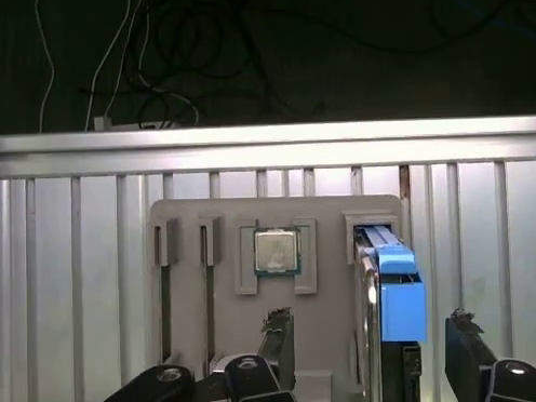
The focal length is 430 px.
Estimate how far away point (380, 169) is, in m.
0.36
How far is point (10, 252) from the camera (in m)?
0.36
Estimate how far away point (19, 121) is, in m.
1.22
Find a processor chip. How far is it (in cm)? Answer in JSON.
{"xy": [277, 254], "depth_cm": 33.5}
